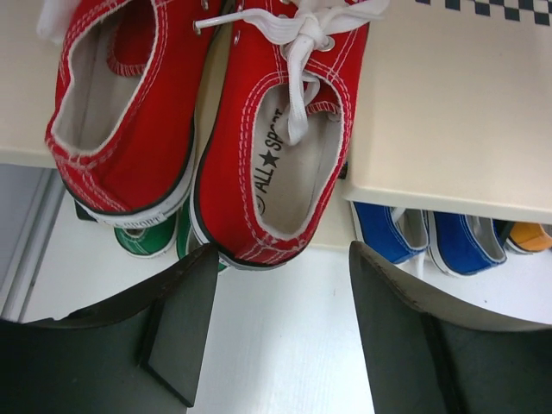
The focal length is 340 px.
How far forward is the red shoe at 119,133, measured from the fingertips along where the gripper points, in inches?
Still 0.8 in.
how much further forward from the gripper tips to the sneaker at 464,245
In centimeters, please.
About 11.6 cm, forward only.
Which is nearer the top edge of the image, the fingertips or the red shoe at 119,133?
The red shoe at 119,133 is nearer the top of the image than the fingertips.
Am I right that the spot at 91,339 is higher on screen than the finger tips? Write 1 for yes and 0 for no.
0.
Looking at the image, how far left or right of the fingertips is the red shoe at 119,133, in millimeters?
For the red shoe at 119,133: 61 mm to the left.
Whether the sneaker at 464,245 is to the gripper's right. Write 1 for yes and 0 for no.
1
